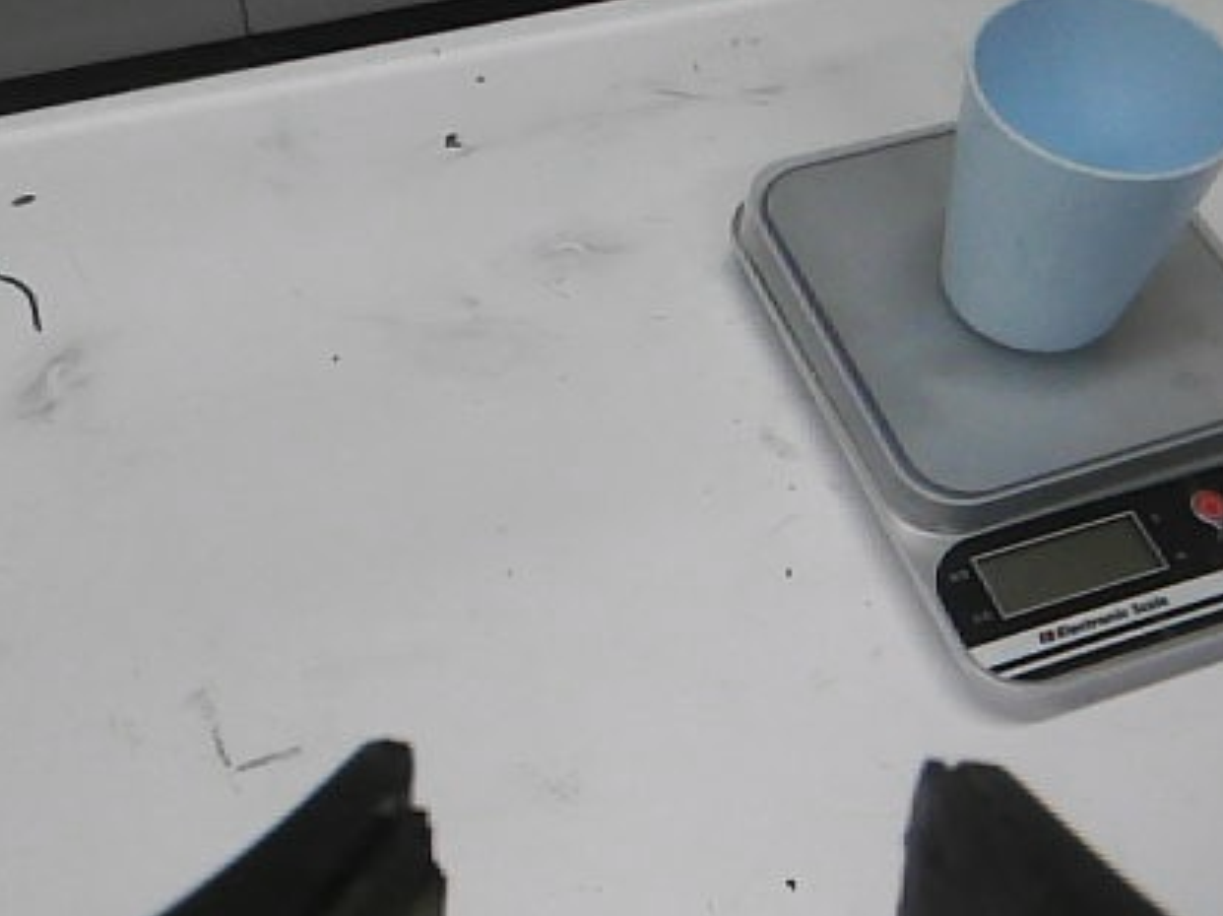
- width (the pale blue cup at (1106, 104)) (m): 0.069
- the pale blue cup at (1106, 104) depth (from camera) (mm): 423
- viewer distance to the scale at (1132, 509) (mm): 429
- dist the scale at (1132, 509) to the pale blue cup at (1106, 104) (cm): 11.8
